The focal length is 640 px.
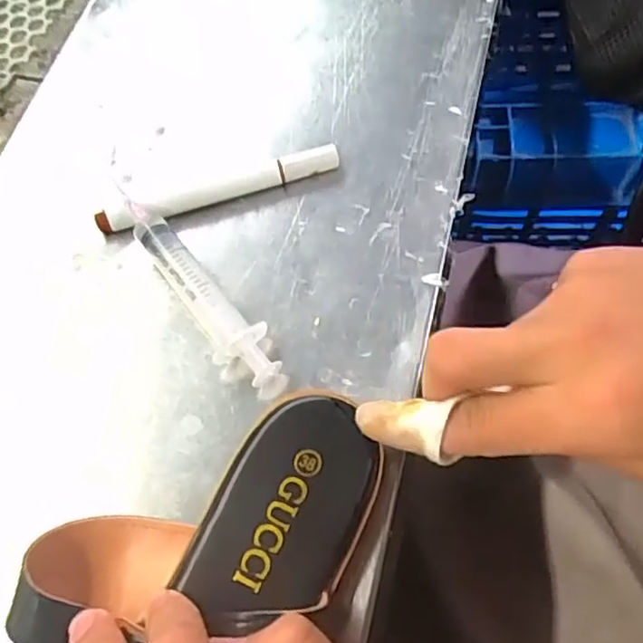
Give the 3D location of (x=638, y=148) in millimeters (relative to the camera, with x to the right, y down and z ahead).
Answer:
(225, -123, 458)

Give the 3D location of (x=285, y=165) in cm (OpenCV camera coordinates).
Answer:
(-1.8, -8.0, 32.8)

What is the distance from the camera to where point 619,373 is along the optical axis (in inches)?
7.98

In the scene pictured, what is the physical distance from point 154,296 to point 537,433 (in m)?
0.18

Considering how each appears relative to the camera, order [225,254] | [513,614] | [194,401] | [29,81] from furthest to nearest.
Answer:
[29,81] > [513,614] > [225,254] > [194,401]

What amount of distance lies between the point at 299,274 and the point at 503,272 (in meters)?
0.20

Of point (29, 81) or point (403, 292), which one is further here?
point (29, 81)

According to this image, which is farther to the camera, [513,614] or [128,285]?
[513,614]

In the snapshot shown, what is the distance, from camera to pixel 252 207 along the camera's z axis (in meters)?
0.33

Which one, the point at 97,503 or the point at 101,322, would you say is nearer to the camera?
the point at 97,503

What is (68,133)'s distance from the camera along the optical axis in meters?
0.36

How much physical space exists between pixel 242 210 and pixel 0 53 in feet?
0.78

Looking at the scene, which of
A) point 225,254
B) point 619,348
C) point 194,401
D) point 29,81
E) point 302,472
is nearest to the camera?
point 619,348

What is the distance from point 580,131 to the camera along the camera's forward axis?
47.2 cm

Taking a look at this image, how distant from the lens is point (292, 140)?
348 mm

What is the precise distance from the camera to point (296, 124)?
13.84 inches

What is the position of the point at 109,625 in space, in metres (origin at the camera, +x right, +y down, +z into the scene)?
(-0.073, 0.104, 0.222)

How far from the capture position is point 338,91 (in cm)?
36.2

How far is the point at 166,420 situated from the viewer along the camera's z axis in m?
0.28

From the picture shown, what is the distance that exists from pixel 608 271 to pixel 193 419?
0.582ft

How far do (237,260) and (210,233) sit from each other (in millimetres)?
22

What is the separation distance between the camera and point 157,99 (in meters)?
0.36
